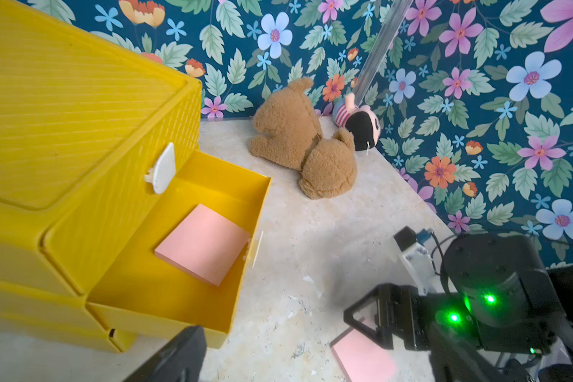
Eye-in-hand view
Input: If a function returns true when its first argument is nearer the camera, does `check(the brown teddy bear, the pink sticky note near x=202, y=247)` return true?
Output: no
Input: If the two were slid sideways, each keeping its distance from the camera, until they overlapped in the picture, which of the brown teddy bear or the pink sticky note would be partly hidden?
Output: the brown teddy bear
Input: In top-left-origin pixel coordinates, would checking whether the y of the pink sticky note is below the y of the brown teddy bear numerically return true?
Output: no
Input: Suppose the pink sticky note was accidentally set down in the brown teddy bear's spot. To return it, should it go left or right in this view?
Output: left
Input: From the viewpoint of someone standing in front of the camera but facing away from the lens, on which side, right or left, does the brown teddy bear sit relative to the pink sticky note?
Output: right
